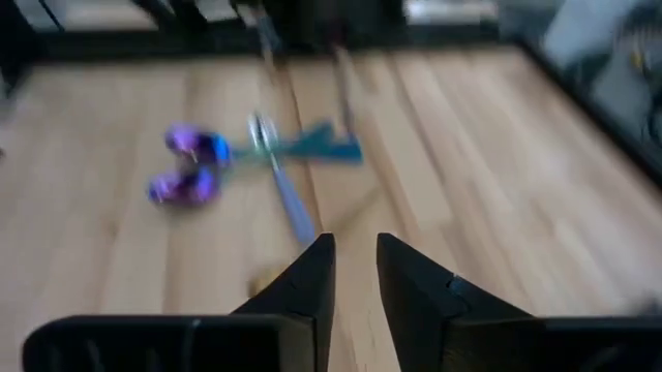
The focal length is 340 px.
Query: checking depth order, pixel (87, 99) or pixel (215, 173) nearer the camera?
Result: Pixel (215, 173) is closer to the camera.
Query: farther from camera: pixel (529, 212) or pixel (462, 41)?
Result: Pixel (462, 41).
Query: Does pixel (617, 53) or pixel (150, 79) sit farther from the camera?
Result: pixel (617, 53)
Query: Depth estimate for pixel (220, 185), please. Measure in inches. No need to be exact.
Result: Around 13 inches.
